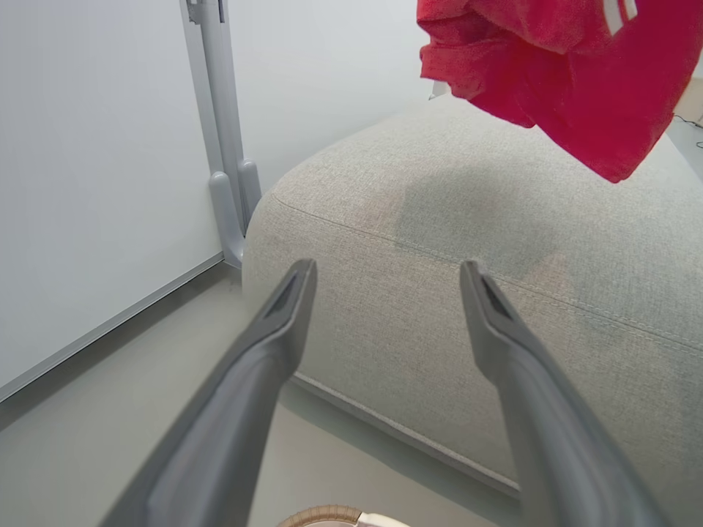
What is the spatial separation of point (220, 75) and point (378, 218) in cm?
42.5

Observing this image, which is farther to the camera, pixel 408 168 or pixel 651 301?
pixel 408 168

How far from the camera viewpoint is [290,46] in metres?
0.670

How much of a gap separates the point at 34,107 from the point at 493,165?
515mm

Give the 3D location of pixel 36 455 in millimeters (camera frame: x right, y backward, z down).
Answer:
(-403, -467, 247)

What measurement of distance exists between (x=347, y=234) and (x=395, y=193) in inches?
2.62

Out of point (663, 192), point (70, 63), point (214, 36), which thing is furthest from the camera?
point (214, 36)

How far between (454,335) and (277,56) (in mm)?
612

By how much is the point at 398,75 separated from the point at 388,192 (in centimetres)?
89.0

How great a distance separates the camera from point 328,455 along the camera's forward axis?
481 millimetres

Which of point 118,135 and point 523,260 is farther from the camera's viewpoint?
point 118,135

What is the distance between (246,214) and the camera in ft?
2.372

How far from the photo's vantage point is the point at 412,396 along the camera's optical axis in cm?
35.9

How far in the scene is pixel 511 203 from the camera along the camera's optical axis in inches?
13.26

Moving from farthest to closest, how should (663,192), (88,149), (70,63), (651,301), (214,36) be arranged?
(214,36) > (88,149) > (70,63) > (663,192) > (651,301)

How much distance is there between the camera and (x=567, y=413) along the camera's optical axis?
0.060 m

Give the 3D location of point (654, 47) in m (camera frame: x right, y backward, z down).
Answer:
(0.177, -0.183, -0.126)

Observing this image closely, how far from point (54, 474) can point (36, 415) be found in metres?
0.107

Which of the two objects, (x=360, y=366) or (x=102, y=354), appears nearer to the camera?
(x=360, y=366)

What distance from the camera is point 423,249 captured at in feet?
1.036

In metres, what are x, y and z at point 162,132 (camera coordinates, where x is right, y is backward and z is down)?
(-0.275, -0.526, -0.192)

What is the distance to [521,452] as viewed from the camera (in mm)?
68

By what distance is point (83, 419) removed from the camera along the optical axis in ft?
1.669
